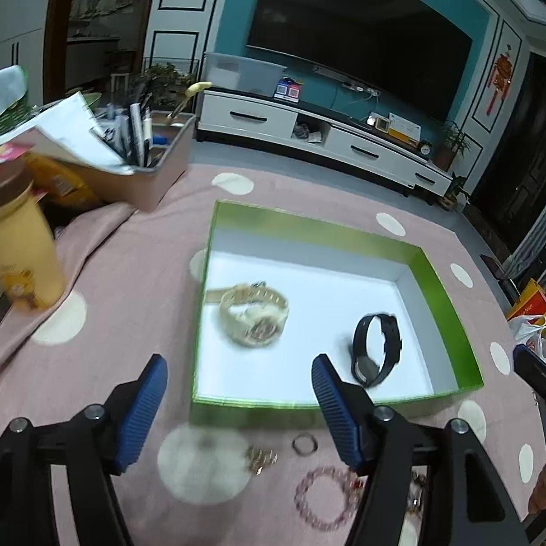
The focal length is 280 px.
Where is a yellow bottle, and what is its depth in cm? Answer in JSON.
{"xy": [13, 225], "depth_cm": 16.2}
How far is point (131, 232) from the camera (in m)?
0.32
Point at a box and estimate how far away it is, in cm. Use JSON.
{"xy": [337, 274], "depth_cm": 34.3}
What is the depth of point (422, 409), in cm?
19.4
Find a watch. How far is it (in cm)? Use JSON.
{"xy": [259, 325], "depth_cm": 23.3}
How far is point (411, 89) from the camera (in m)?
1.38
